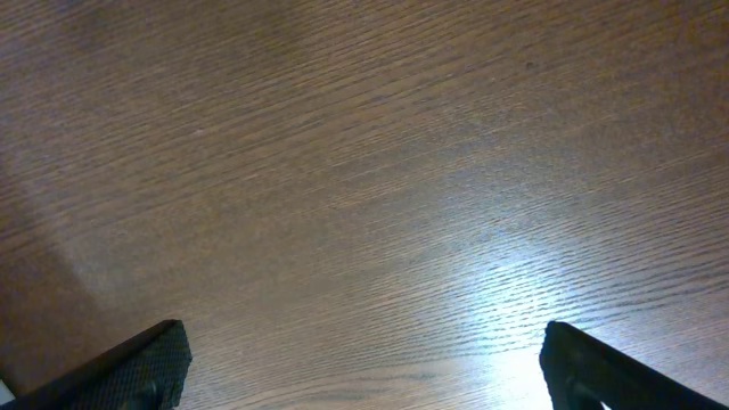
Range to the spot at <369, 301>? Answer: It's about 0.233 m away.
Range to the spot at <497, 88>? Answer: It's about 0.198 m away.
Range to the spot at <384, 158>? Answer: It's about 0.208 m away.
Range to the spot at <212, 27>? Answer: It's about 0.188 m away.
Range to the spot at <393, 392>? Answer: It's about 0.253 m away.
